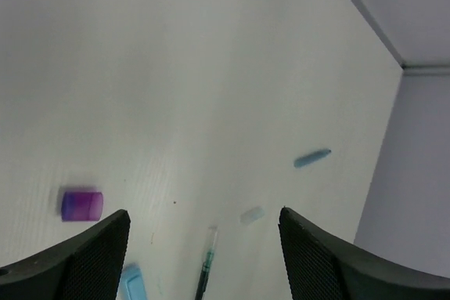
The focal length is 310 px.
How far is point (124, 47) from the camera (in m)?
0.263
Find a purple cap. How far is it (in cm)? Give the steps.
Position in the image: (80, 205)
Edges: (62, 206), (102, 206)
Apparent span = 102 - 62 = 40 px
True span: about 3.2 cm
Distance = focal length * true span / apparent span = 310 * 3.2 / 40 = 24.8 cm
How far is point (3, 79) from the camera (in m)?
0.214
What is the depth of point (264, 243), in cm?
48.6
